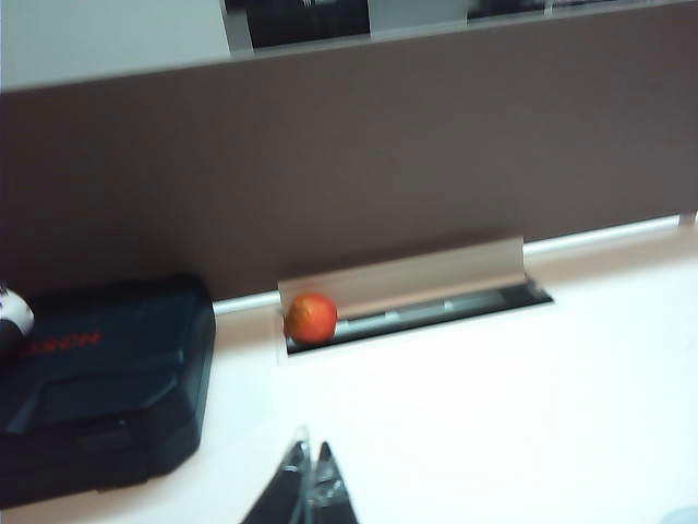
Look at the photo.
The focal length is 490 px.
the orange-red ball at 311,317, width
Tell me briefly.
For the orange-red ball at 311,317, the width is 7.1 cm.
how far between the dark blue box at 99,382 and the orange-red ball at 311,317
Answer in a sentence.
The distance of the dark blue box at 99,382 from the orange-red ball at 311,317 is about 25.2 cm.
How far is the orange-red ball at 311,317 from where the picture was taken? Answer in a sentence.
The distance between the lens and the orange-red ball at 311,317 is 64.4 cm.
